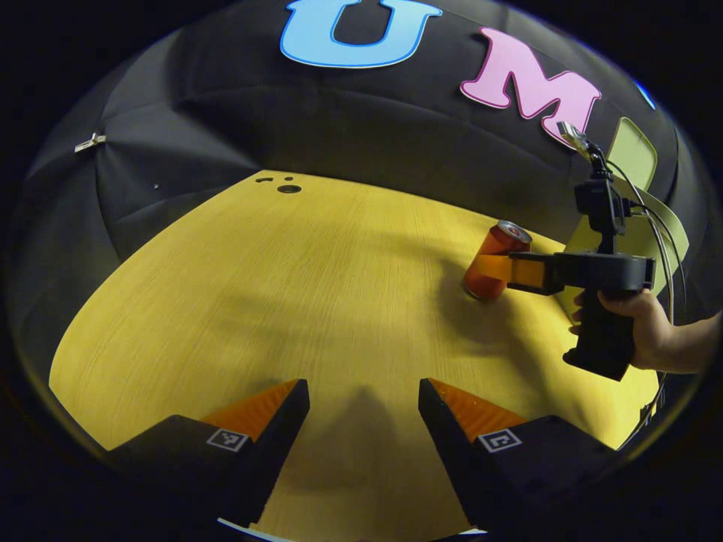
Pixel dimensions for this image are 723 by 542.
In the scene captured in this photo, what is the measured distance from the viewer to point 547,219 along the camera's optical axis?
53.3 cm

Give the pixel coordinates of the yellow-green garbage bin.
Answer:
(582,241)

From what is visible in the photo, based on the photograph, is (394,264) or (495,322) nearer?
(495,322)

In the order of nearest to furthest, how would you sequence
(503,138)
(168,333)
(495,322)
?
(168,333) < (495,322) < (503,138)

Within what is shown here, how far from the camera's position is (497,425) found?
0.076 metres

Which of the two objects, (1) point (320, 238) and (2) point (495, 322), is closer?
(2) point (495, 322)

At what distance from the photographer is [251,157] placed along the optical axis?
0.521m

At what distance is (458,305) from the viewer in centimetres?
30.0

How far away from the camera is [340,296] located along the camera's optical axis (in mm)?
277

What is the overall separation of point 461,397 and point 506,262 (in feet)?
0.628

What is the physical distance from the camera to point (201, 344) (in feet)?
0.621

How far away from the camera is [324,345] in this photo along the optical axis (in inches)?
8.68

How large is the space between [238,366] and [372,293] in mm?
177

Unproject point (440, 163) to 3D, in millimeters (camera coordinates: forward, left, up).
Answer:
(490, -184, 285)

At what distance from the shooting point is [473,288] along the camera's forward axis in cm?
31.0

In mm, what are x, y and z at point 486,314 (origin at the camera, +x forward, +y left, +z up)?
(294, -171, -66)

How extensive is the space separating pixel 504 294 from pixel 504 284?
5.7 centimetres

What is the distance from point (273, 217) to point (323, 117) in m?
0.287
